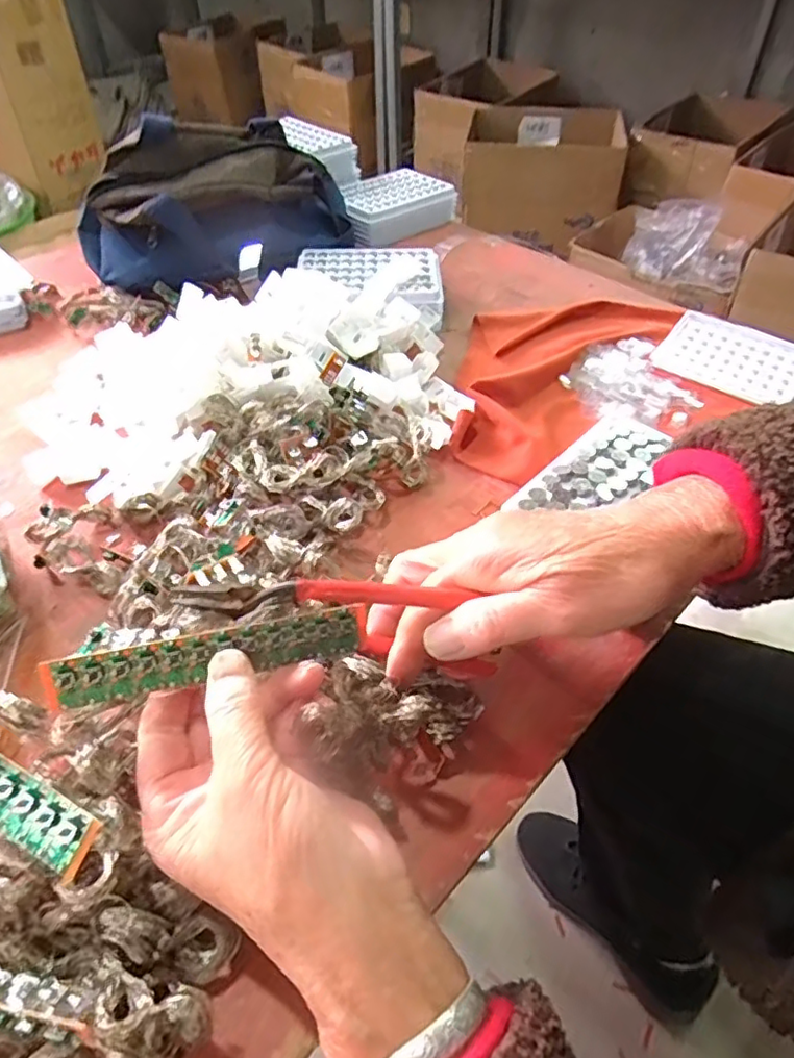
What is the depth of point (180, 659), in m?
0.259
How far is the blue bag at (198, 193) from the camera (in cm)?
59.7
